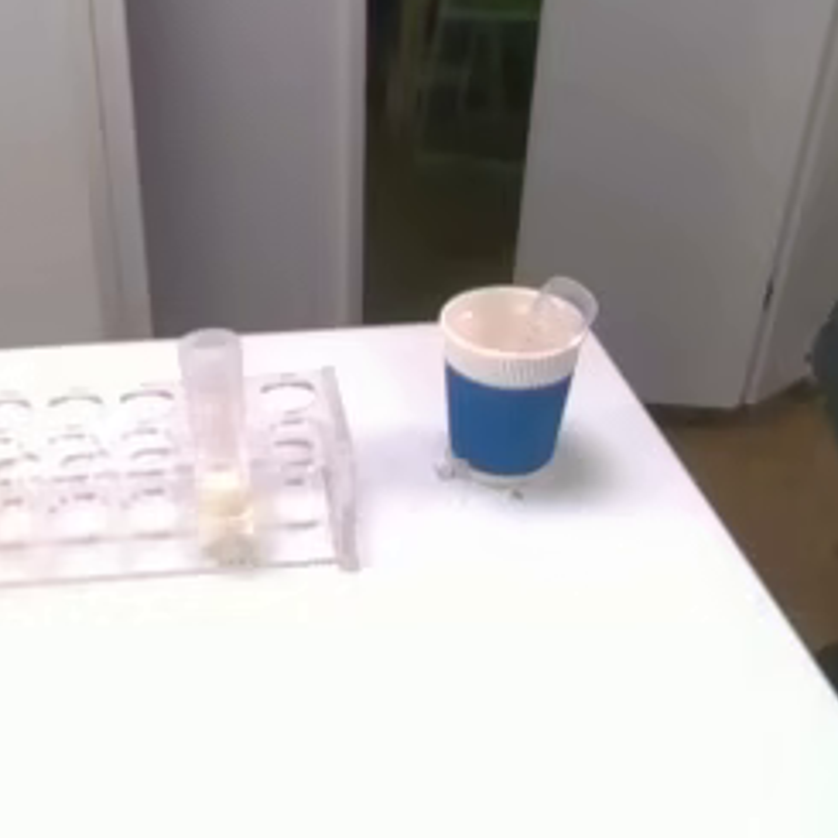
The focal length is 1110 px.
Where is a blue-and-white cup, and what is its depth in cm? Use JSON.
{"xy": [518, 330], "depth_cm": 60.6}
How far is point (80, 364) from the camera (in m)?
0.734
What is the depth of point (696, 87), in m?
1.588
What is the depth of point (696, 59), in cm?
156.6
